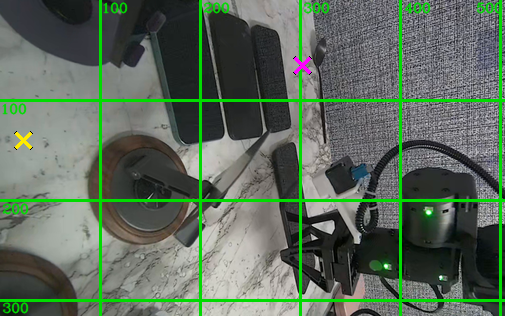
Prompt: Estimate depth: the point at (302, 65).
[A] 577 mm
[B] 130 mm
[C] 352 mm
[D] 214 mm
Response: [A]

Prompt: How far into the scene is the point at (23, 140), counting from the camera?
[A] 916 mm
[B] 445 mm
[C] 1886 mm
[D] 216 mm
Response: [D]

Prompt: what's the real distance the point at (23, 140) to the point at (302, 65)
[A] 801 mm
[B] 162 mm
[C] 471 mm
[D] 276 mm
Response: [C]

